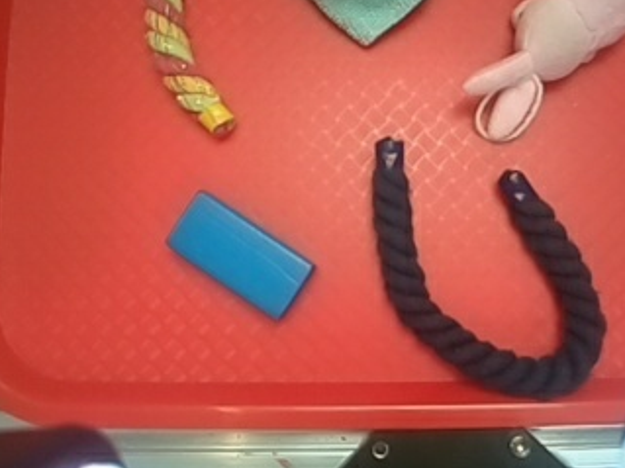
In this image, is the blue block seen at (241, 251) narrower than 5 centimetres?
yes

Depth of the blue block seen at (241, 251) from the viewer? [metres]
about 0.274 metres

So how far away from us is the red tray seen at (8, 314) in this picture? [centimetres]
about 28.7 centimetres

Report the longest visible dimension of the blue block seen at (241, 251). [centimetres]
about 6.1 centimetres

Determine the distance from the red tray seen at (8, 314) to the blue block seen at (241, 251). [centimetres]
about 11.5 centimetres

